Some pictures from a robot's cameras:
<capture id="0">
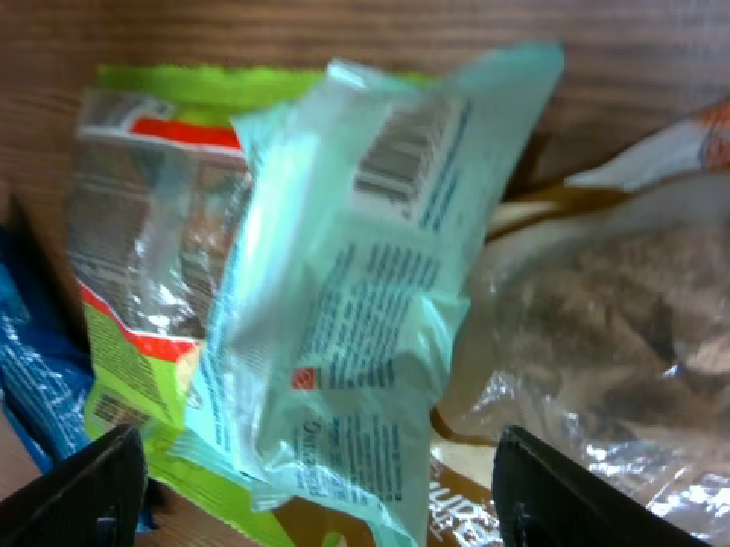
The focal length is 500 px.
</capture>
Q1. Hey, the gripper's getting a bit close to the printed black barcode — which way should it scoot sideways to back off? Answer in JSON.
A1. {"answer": "right"}

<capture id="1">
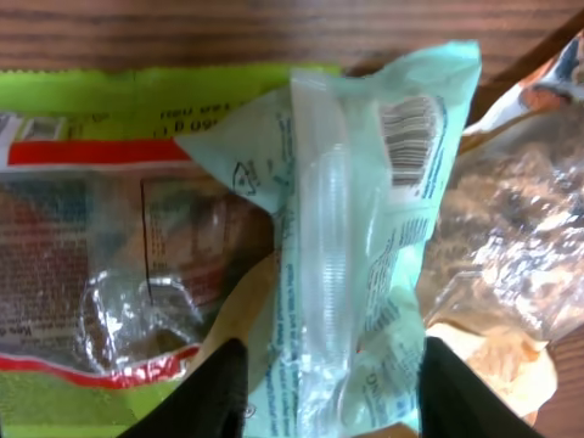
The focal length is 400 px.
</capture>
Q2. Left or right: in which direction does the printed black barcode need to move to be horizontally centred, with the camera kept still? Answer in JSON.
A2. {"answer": "left"}

